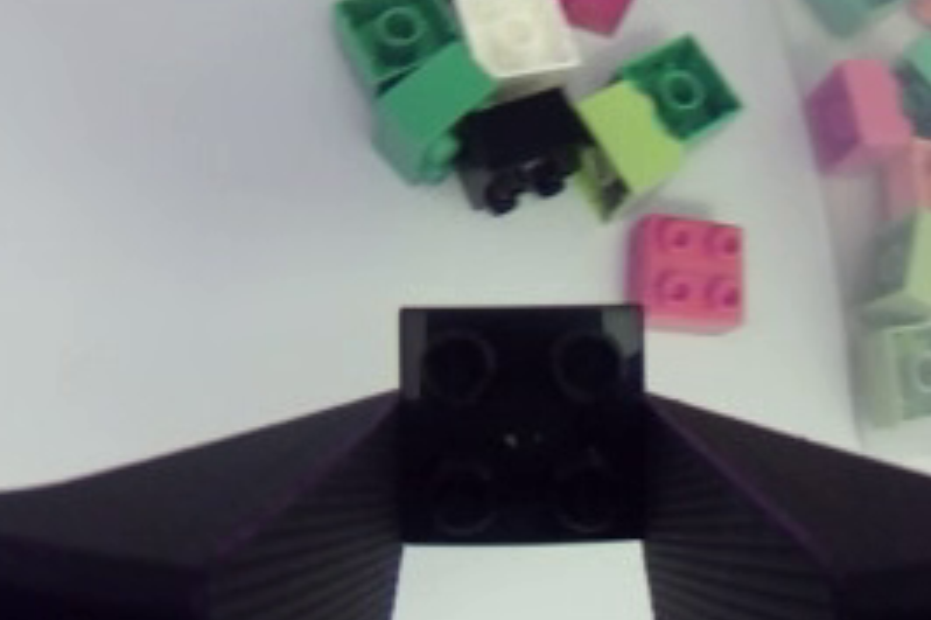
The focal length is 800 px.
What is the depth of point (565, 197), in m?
0.252
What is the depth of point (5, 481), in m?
0.186
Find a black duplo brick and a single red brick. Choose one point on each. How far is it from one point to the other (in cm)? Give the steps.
Black duplo brick: at (523, 415), depth ≈ 9.6 cm
Single red brick: at (691, 267), depth ≈ 23.1 cm
Offset in the image plane ≈ 4.8 cm
Depth offset = 23.1 − 9.6 = 13.5 cm
Straight-line distance = √(offset in the image plane² + depth offset²) = √(4.8² + 13.5²) = 14.3 cm
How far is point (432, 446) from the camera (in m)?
0.096
